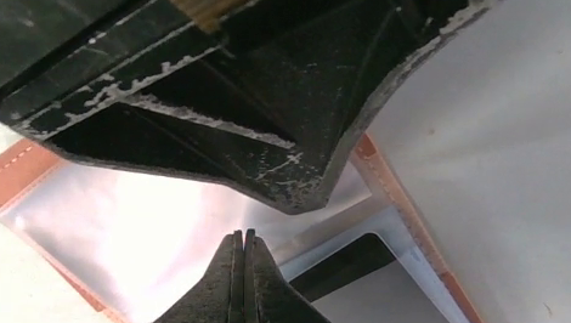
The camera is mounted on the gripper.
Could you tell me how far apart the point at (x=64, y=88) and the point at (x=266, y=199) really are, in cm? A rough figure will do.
7 cm

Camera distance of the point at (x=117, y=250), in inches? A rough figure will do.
7 in

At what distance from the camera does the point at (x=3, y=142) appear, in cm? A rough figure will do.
16 cm

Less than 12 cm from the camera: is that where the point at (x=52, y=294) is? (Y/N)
N

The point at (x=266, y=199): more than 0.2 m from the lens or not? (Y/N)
N

